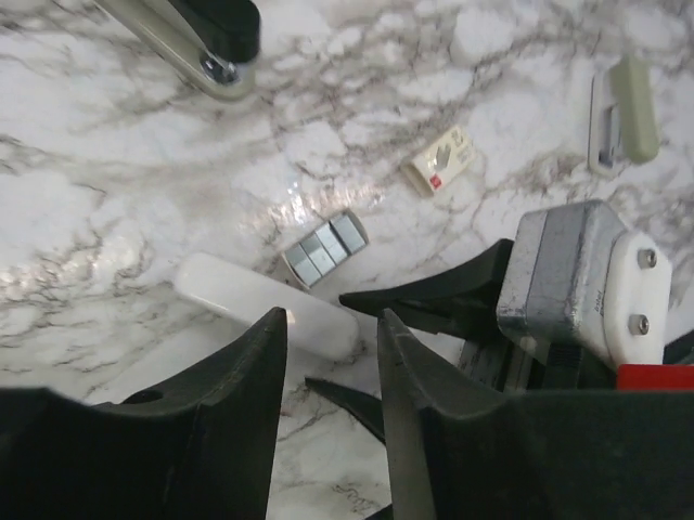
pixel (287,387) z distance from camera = 274 mm
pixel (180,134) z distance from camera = 257 mm
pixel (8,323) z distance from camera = 217 mm
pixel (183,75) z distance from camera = 260 mm
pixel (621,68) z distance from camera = 387 mm
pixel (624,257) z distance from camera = 117 mm
